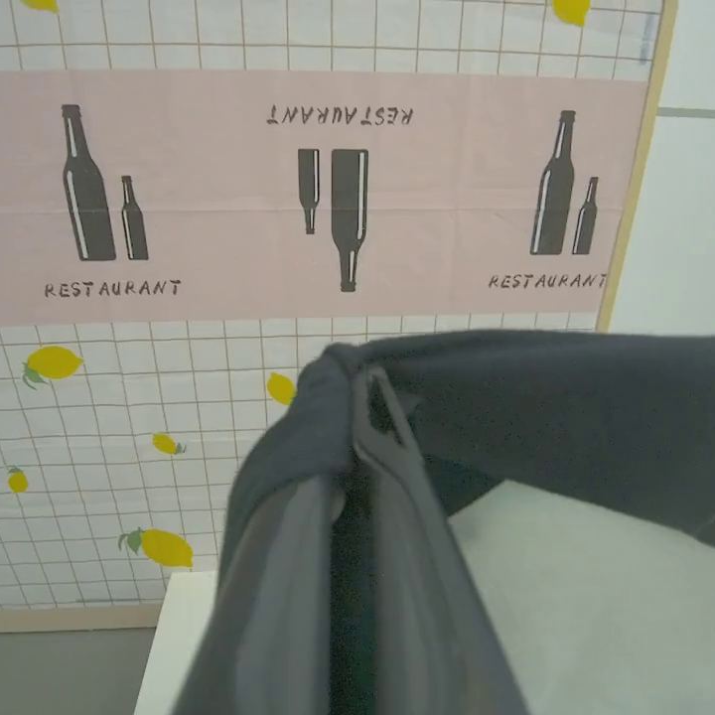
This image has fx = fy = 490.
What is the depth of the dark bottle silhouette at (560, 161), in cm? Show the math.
Physical size ≈ 18.3 cm
Edge pixels: (545, 254), (569, 110)
Apparent size = √((569 − 545)² + (254 − 110)²) = 146 px
Depth = focal length × physical size ÷ apparent size = 490 × 18.3 ÷ 146 = 61.4 cm
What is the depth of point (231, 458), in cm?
76.7
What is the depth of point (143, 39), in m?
0.53
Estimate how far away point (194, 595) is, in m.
0.82
